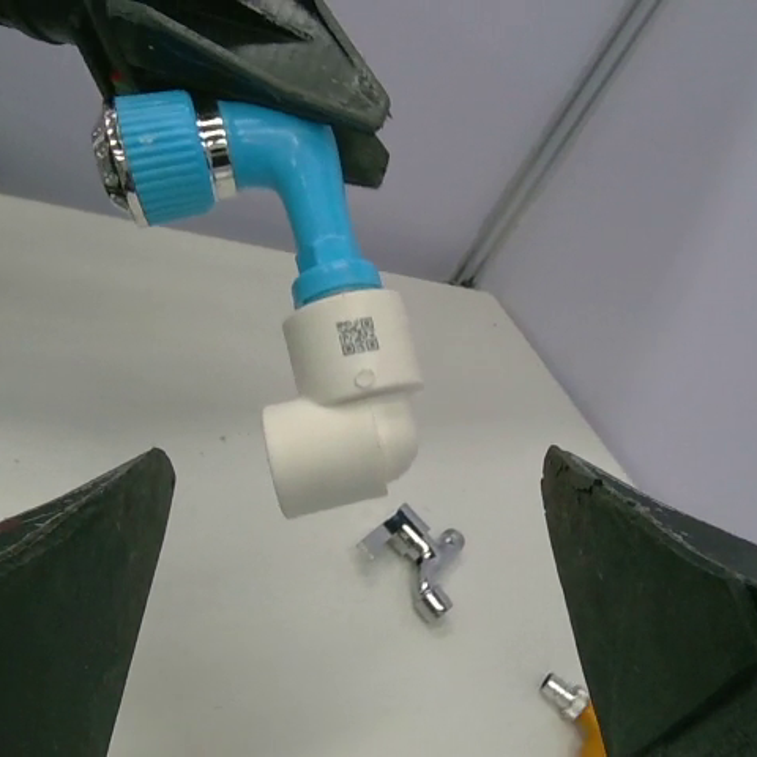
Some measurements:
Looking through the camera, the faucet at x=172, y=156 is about 177 mm away.
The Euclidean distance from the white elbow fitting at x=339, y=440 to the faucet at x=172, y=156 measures 94 mm.
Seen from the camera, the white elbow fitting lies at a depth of 169 mm.
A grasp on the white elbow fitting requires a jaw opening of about 45 mm.
